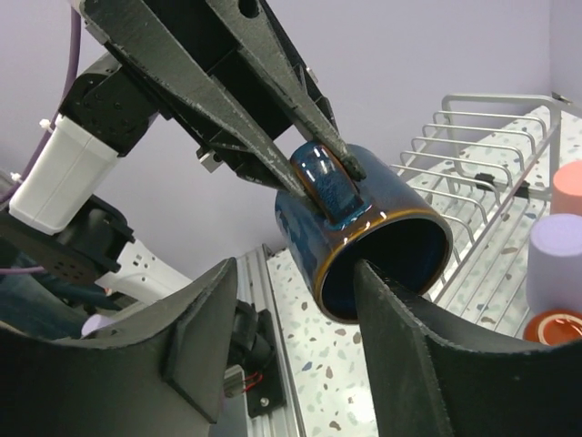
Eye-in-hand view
Straight-line distance, the lavender cup near (555, 254) to the pink cup near (568, 188): 97mm.
Straight-line distance, the dark blue cup near (364, 227) to the point at (81, 102): 252mm.
Straight-line distance, the point at (137, 362) to the point at (286, 350): 636mm.
Straight-line distance, the point at (564, 203) to the point at (5, 286): 1912mm.
Straight-line distance, the point at (536, 319) to the point at (39, 259): 572mm.
The lavender cup near (555, 254) is more remote from the camera than the dark blue cup near (364, 227) by 246mm.
From where the picture was taken, the pink cup near (568, 188) is about 411mm away.
The camera sees the point at (5, 286) at a depth of 1494mm.
